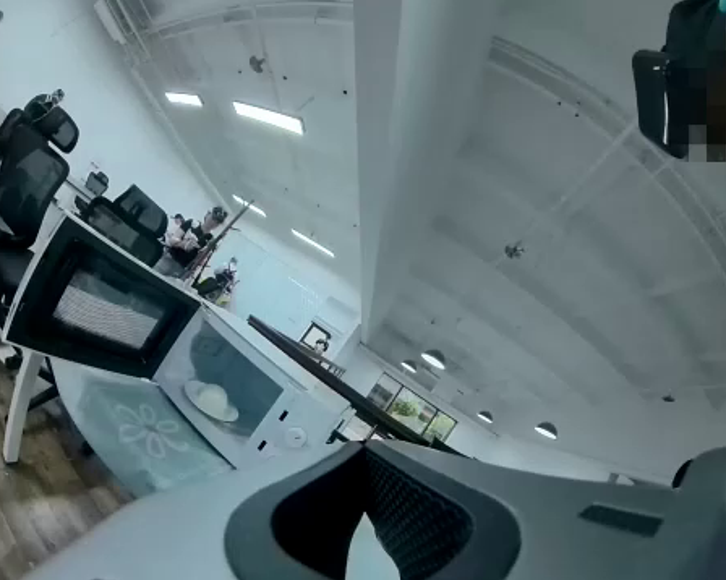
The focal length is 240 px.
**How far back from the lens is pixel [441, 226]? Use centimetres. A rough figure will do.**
about 355 cm

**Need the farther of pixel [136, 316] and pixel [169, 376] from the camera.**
pixel [169, 376]

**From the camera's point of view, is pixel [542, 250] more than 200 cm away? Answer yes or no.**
yes

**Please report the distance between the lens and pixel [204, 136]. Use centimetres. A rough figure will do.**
about 410 cm

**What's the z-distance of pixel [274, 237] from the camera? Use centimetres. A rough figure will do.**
about 582 cm

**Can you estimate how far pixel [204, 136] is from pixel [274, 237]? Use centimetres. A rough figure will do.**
about 271 cm

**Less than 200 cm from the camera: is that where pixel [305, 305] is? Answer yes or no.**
no

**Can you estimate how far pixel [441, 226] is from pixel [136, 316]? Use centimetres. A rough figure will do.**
about 367 cm

